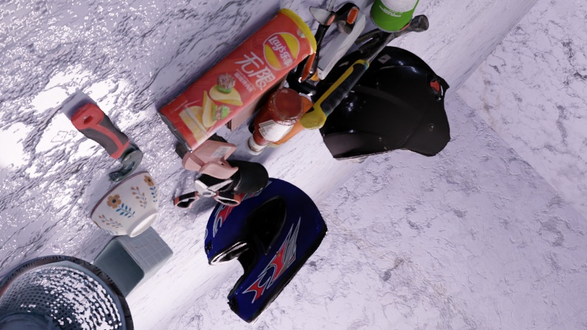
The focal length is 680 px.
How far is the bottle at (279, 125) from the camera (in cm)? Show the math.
Edge pixels: (297, 92), (251, 154)
Physical size parallel to the image plane ≈ 12.8 cm
Size in the image = √((297 - 251)² + (154 - 92)²) = 77 px
Distance = focal length · physical size / size in the image = 680 · 12.8 / 77 = 113.0 cm
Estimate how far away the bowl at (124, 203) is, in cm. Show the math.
Edge pixels: (98, 226), (153, 178)
Physical size parallel to the image plane ≈ 11.2 cm
Size in the image = √((153 - 98)² + (226 - 178)²) = 73 px
Distance = focal length · physical size / size in the image = 680 · 11.2 / 73 = 104.3 cm
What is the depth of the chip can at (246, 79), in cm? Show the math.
Edge pixels: (173, 134), (306, 24)
Physical size parallel to the image plane ≈ 22.4 cm
Size in the image = √((306 - 173)² + (134 - 24)²) = 173 px
Distance = focal length · physical size / size in the image = 680 · 22.4 / 173 = 88.0 cm
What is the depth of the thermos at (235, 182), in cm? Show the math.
Edge pixels: (198, 176), (268, 180)
Physical size parallel to the image plane ≈ 14.0 cm
Size in the image = √((268 - 198)² + (180 - 176)²) = 70 px
Distance = focal length · physical size / size in the image = 680 · 14.0 / 70 = 136.0 cm
